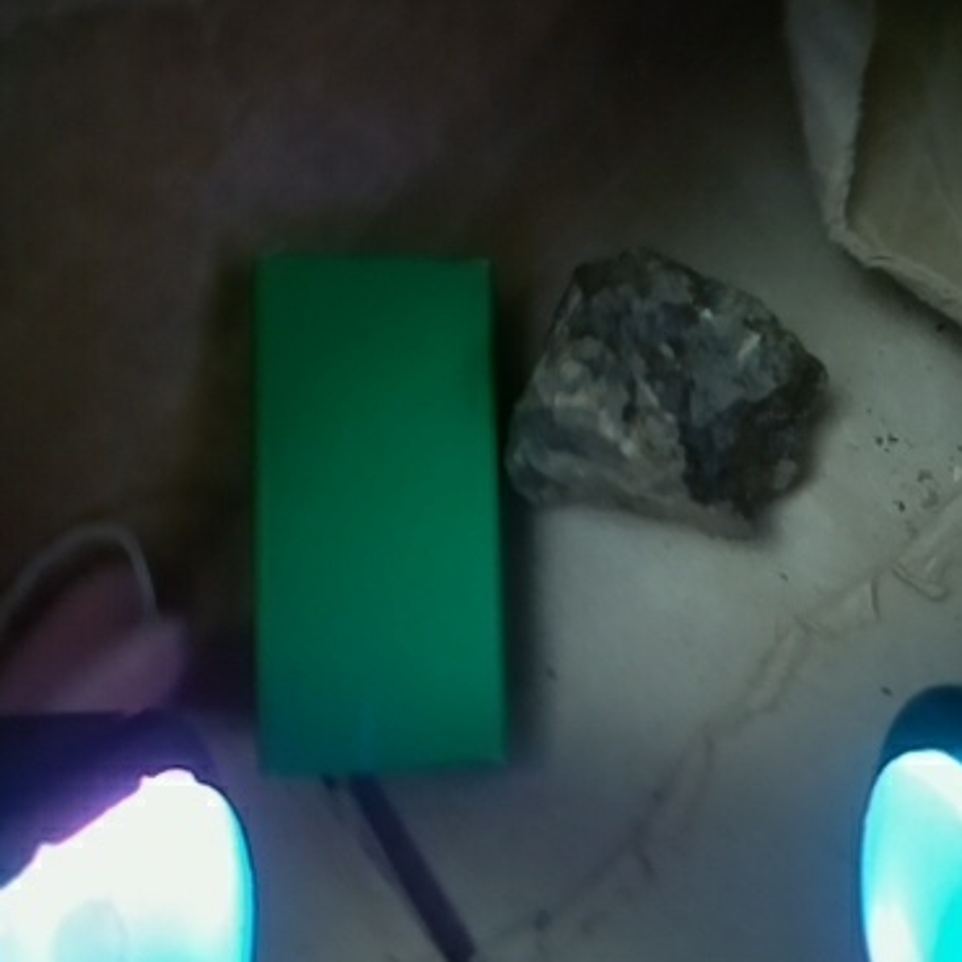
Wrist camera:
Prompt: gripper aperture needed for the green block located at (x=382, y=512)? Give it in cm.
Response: Approx. 2.8 cm.

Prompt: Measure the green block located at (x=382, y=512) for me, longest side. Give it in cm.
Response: Approx. 6.0 cm.

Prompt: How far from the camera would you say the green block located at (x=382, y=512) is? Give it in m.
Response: Approx. 0.099 m.

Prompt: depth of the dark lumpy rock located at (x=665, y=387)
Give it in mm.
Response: Approx. 89 mm.

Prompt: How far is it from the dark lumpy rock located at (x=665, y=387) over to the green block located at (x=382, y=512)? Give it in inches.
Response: Approx. 1.4 in.

